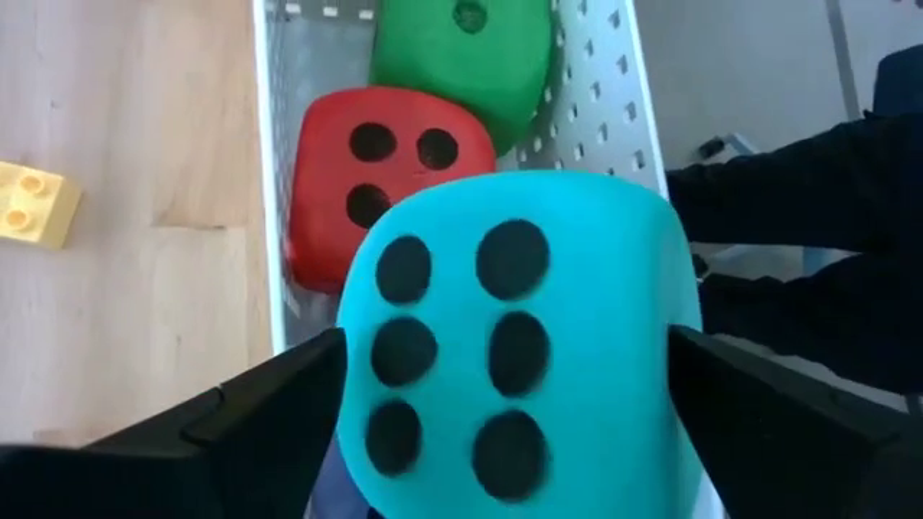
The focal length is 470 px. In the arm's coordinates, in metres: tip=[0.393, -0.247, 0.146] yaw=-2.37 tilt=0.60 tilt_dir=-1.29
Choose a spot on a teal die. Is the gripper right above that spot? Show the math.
Teal die: at (519, 346)
Where the gripper would land: (508, 345)
Error right in the image ≈ -0.004 m
Error up in the image ≈ 0.000 m
Image right, in the arm's axes = (cos(yaw), sin(yaw)) = (cos(-2.37), sin(-2.37)) = (-0.717, -0.697)
Image up, in the arm's axes = (-sin(yaw), cos(yaw)) = (0.697, -0.717)
Move = error right * image right + error up * image up = -0.004 * (-0.717, -0.697) + 0.000 * (0.697, -0.717) = (0.003, 0.003) m
Target = tip + move = (0.393, -0.247) + (0.003, 0.003) = (0.396, -0.244) m
Distance to move = sqrt(0.003^2 + 0.003^2) = 0.004 m
Lined up (within 0.02 m)? 0.004 < 0.02, so yes
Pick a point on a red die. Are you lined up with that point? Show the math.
Red die: at (382, 182)
Where the gripper would land: (508, 345)
Error right in the image ≈ -0.021 m
Error up in the image ≈ 0.061 m
Image right, in the arm's axes = (cos(yaw), sin(yaw)) = (cos(-2.37), sin(-2.37)) = (-0.717, -0.697)
Image up, in the arm's axes = (-sin(yaw), cos(yaw)) = (0.697, -0.717)
Move = error right * image right + error up * image up = -0.021 * (-0.717, -0.697) + 0.061 * (0.697, -0.717) = (0.058, -0.029) m
Target = tip + move = (0.393, -0.247) + (0.058, -0.029) = (0.451, -0.276) m
Distance to move = sqrt(0.058^2 + (-0.029)^2) = 0.065 m
Lined up (within 0.02 m)? 0.065 >= 0.02, so no
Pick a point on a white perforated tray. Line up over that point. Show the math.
White perforated tray: at (620, 100)
Where the gripper would land: (508, 345)
Error right in the image ≈ 0.071 m
Error up in the image ≈ 0.099 m
Image right, in the arm's axes = (cos(yaw), sin(yaw)) = (cos(-2.37), sin(-2.37)) = (-0.717, -0.697)
Image up, in the arm's axes = (-sin(yaw), cos(yaw)) = (0.697, -0.717)
Move = error right * image right + error up * image up = 0.071 * (-0.717, -0.697) + 0.099 * (0.697, -0.717) = (0.018, -0.120) m
Target = tip + move = (0.393, -0.247) + (0.018, -0.120) = (0.411, -0.367) m
Distance to move = sqrt(0.018^2 + (-0.120)^2) = 0.121 m
Already lined up (within 0.02 m)? 0.121 >= 0.02, so no
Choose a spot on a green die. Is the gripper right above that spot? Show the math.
Green die: at (462, 52)
Where the gripper would land: (508, 345)
Error right in the image ≈ 0.011 m, ignoring height (the point only appears left of the landing spot because of the viewpoint)
Error up in the image ≈ 0.126 m
Image right, in the arm's axes = (cos(yaw), sin(yaw)) = (cos(-2.37), sin(-2.37)) = (-0.717, -0.697)
Image up, in the arm's axes = (-sin(yaw), cos(yaw)) = (0.697, -0.717)
Move = error right * image right + error up * image up = 0.011 * (-0.717, -0.697) + 0.126 * (0.697, -0.717) = (0.080, -0.098) m
Target = tip + move = (0.393, -0.247) + (0.080, -0.098) = (0.473, -0.345) m
Distance to move = sqrt(0.080^2 + (-0.098)^2) = 0.127 m
Lined up (within 0.02 m)? 0.127 >= 0.02, so no
